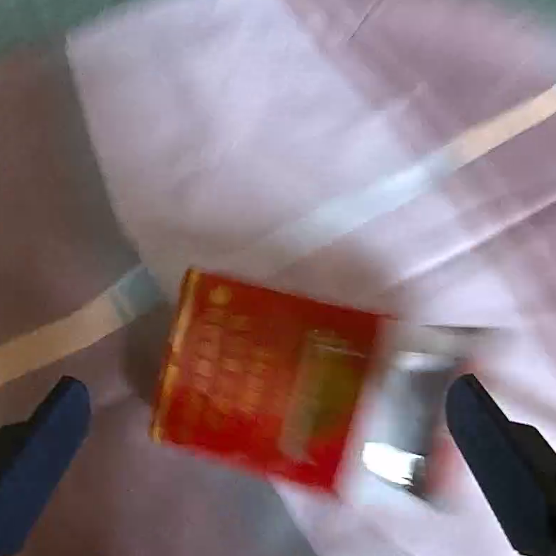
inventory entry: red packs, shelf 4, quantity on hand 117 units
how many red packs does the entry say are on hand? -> the entry lists 117 units on hand.
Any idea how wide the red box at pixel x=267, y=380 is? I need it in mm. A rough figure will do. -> Around 59 mm, I'd say.
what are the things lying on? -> they're on a pale pinkish-purple cloth with stripes and some creases.
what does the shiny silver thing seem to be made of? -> foil or shiny plastic, maybe
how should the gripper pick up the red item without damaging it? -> close the jaws gently on its opposite sides so it doesn't get crushed.
